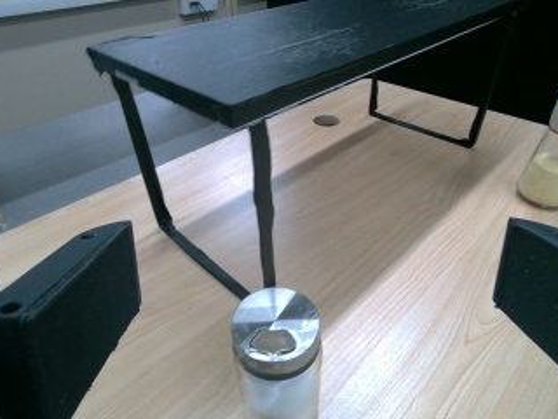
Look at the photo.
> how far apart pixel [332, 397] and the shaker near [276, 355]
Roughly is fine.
Roughly 5 inches.
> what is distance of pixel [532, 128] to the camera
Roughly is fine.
Roughly 32 inches.
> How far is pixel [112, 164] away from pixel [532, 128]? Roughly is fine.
Roughly 68 inches.
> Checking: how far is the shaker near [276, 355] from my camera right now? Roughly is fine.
Roughly 11 inches.
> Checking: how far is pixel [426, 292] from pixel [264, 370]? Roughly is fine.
Roughly 11 inches.
